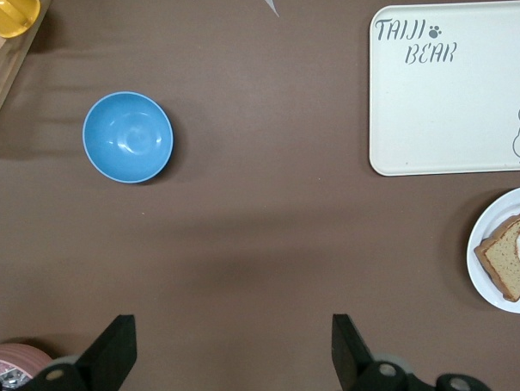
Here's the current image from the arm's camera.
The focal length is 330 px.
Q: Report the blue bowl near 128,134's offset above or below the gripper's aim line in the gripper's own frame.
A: 0.126 meters up
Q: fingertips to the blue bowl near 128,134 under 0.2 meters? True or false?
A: false
